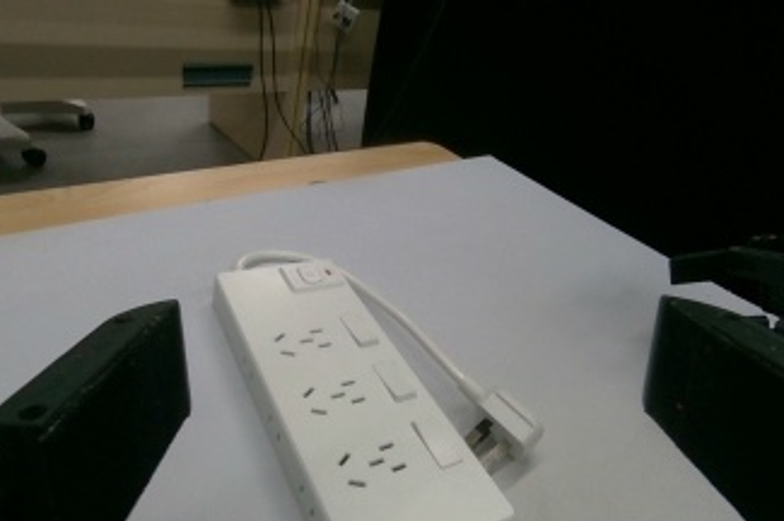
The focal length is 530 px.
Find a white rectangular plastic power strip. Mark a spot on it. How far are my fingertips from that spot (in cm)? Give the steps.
Where the fingertips would meet: at (406, 324), depth ≈ 11.4 cm
White rectangular plastic power strip: at (406, 510), depth ≈ 23.5 cm
Ahead = object depth − fingertip depth = 23.5 − 11.4 = 12.1 cm
Right of the fingertips ≈ 1.0 cm
Down from the fingertips ≈ 9.2 cm
Total distance = √(ahead² + right² + down²) = √(12.1² + 1.0² + 9.2²) = 15.2 cm
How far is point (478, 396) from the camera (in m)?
0.30
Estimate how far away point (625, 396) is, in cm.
36.3
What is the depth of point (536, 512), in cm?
27.5
